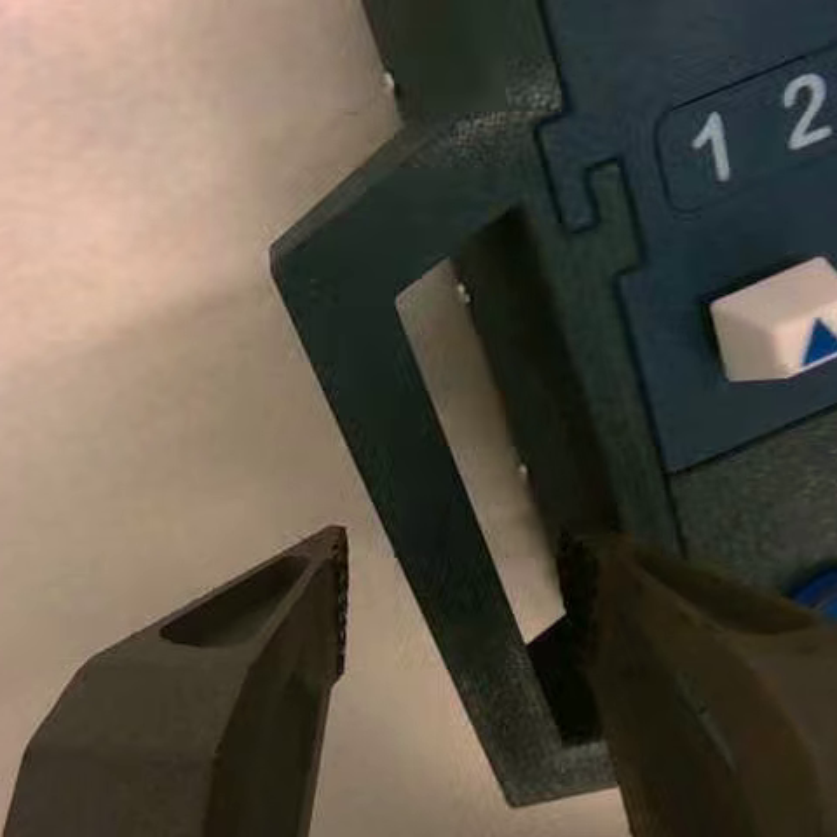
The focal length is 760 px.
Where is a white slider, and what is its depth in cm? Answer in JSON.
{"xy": [787, 319], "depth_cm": 10.8}
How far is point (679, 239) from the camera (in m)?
0.115
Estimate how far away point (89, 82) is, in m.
0.172
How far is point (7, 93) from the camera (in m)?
0.170
